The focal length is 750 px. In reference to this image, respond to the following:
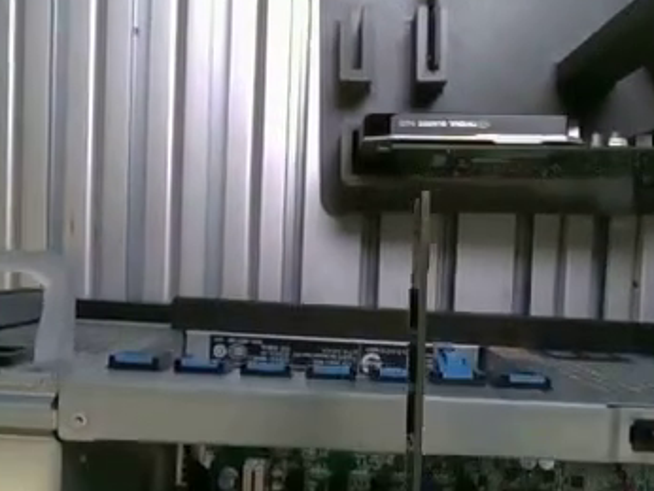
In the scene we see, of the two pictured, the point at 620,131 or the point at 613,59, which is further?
the point at 620,131

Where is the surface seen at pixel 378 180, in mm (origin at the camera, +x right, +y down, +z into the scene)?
(24, -29, 344)

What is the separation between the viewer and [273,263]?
37.8 centimetres

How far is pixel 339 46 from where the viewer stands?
1.192 ft

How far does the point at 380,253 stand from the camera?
380 mm

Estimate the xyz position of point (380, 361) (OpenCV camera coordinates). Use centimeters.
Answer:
(2.6, 5.7, 35.6)

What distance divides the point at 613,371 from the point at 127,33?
27.8 centimetres

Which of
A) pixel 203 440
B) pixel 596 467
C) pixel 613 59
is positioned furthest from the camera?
pixel 596 467

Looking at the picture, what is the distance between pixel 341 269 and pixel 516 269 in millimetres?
91

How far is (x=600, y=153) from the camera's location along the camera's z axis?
0.308m

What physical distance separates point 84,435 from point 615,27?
248mm

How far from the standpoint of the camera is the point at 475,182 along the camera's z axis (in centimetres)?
36.3

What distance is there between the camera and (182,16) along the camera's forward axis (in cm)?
38.1

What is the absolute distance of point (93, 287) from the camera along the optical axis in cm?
37.5

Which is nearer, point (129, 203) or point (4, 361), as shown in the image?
point (4, 361)

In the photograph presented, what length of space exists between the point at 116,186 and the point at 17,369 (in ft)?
0.561

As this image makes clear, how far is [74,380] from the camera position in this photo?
20.8cm

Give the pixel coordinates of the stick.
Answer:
(418, 363)
